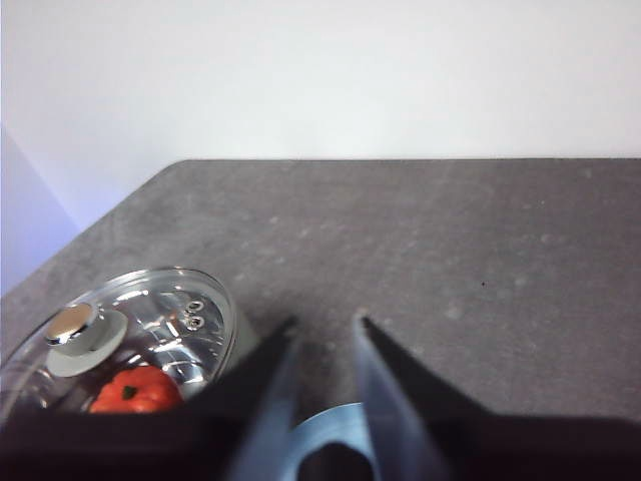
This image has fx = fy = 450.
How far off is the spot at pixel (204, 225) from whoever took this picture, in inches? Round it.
32in
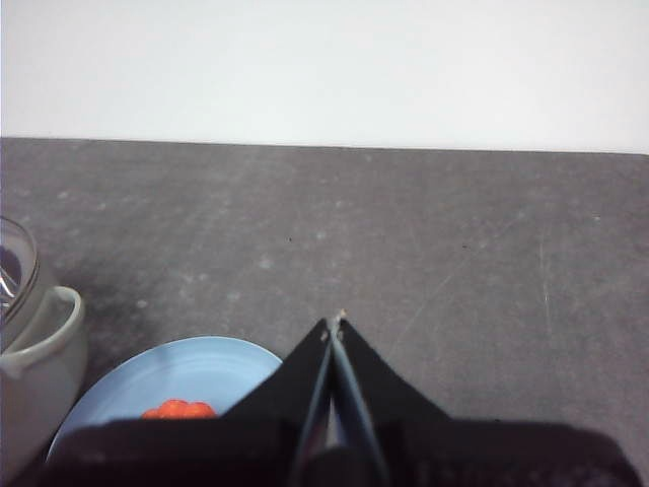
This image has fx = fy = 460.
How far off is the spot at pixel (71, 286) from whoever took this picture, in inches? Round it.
21in
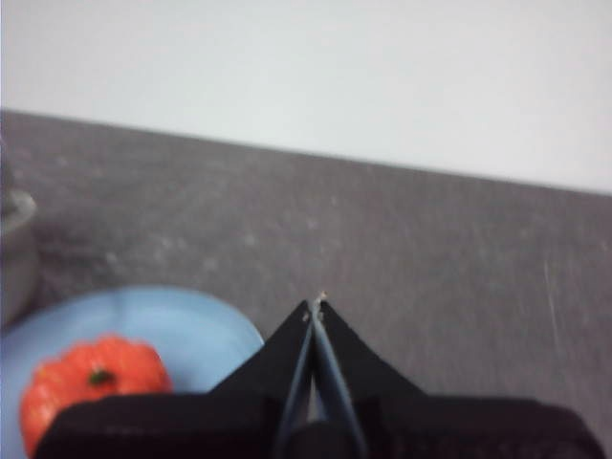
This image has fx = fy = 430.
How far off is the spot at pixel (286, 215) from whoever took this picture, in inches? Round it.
22in
